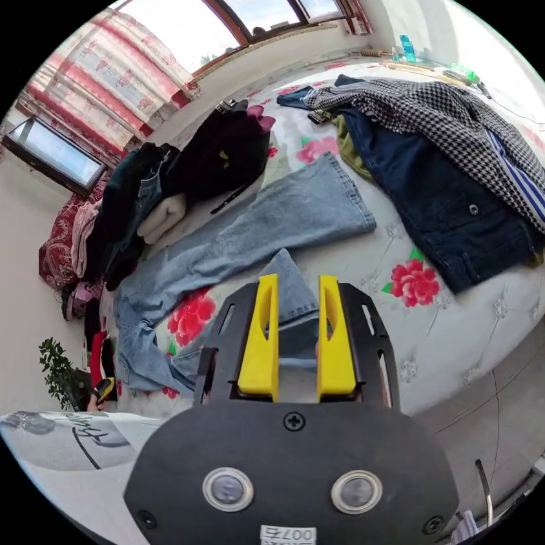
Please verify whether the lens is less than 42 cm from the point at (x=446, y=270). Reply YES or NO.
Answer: YES
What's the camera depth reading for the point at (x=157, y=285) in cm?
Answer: ~47.3 cm
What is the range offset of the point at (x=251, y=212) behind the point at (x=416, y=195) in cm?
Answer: ~15.9 cm
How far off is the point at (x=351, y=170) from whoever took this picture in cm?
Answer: ~31.5 cm
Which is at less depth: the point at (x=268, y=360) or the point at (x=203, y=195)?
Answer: The point at (x=268, y=360)
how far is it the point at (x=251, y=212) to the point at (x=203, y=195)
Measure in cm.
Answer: ~22.4 cm
